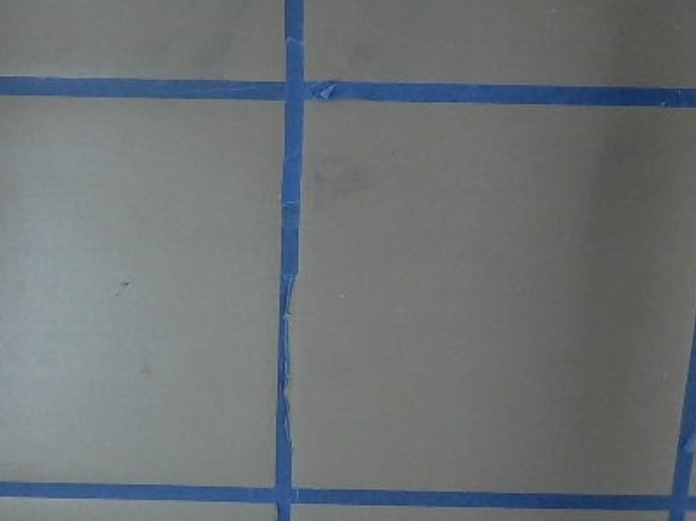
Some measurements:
Operator: Let me know the depth of point column 577, row 169.
Robot: approx. 45.8cm
Operator: At what distance from the camera does point column 469, row 474 appear?
Robot: approx. 49.5cm
Operator: I want to know how far point column 457, row 507 is from the camera.
Robot: approx. 49.9cm
